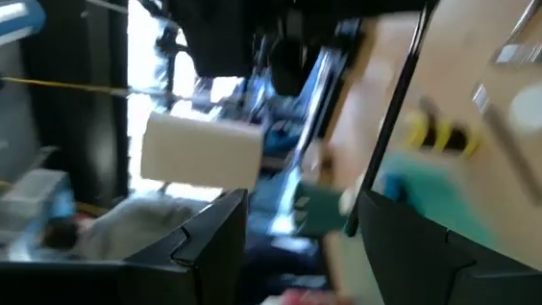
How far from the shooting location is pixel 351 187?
59.5 cm

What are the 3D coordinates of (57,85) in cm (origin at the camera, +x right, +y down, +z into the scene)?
(-214.9, -67.6, 310.8)

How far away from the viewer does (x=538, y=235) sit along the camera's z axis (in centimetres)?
25.0

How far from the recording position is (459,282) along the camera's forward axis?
0.183ft

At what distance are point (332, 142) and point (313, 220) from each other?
303 mm

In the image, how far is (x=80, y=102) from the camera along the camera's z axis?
3.239 m

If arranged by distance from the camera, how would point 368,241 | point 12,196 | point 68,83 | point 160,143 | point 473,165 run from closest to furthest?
point 368,241 < point 473,165 < point 160,143 < point 12,196 < point 68,83

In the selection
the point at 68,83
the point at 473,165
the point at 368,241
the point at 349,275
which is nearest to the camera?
the point at 368,241

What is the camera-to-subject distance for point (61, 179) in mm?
3179

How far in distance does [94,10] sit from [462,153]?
133.65 inches

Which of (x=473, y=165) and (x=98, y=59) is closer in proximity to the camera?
(x=473, y=165)

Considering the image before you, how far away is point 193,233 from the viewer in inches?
2.82

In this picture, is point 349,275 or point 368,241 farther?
point 349,275

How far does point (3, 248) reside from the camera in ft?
8.829

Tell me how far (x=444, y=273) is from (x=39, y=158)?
415.1 cm

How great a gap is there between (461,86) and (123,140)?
11.999 ft

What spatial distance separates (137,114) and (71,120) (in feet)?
2.216

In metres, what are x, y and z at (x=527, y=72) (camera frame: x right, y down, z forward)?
(0.234, -0.073, 0.278)

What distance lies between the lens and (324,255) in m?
0.657

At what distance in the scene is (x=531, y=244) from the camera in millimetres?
254

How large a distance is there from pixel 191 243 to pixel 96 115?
12.343 ft

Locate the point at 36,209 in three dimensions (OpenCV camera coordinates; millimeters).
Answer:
(-2177, 528, 2891)

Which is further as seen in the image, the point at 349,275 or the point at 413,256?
the point at 349,275
